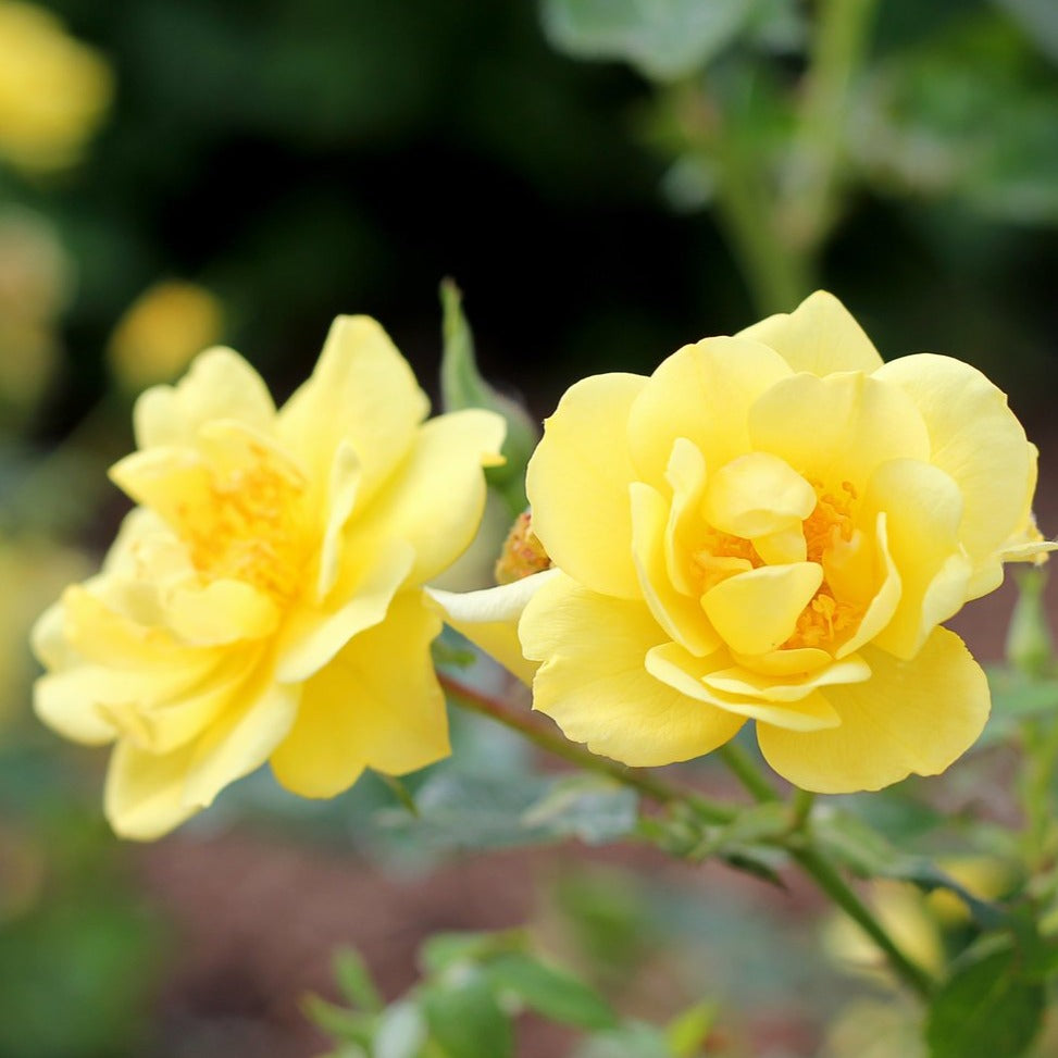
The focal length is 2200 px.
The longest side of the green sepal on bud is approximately 34 mm.
